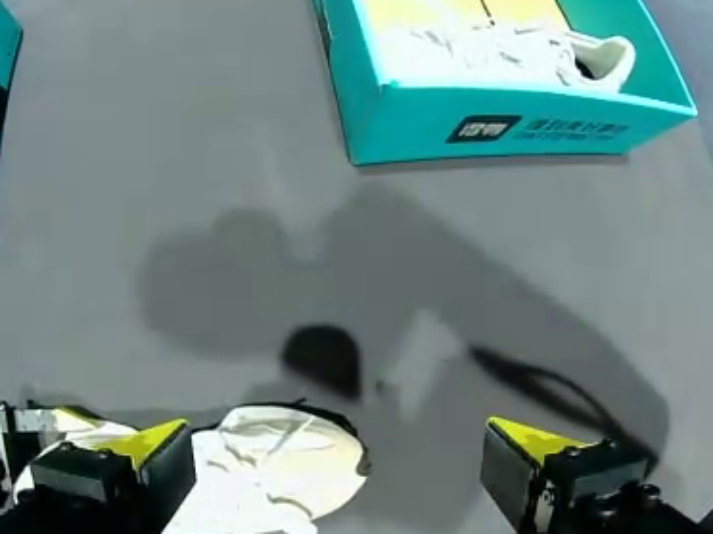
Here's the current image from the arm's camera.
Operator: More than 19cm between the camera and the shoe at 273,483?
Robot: yep
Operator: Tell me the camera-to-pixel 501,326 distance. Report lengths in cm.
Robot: 37.8cm
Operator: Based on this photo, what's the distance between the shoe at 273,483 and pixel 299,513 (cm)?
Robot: 3.3cm
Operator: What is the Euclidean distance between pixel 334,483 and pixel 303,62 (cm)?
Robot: 39.8cm
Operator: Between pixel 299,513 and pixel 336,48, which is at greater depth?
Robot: pixel 336,48
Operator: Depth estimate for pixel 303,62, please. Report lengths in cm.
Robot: 38.7cm
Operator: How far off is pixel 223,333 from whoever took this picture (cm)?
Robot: 33.9cm
